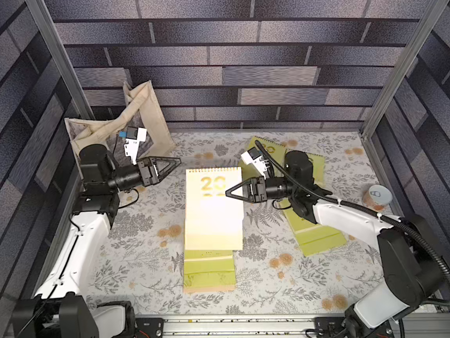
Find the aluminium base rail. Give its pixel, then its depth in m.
(184, 335), 0.769 m
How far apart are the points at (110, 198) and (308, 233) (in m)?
0.642
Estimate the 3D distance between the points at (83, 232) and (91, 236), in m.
0.018
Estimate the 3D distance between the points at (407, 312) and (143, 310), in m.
0.639
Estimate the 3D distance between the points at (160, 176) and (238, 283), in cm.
42.3
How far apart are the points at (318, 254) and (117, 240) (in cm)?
64.6
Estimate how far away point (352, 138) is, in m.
1.214
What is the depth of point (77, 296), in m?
0.414
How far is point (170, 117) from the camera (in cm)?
122.9
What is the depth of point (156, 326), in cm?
76.5
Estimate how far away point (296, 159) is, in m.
0.690
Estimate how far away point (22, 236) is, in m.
0.816
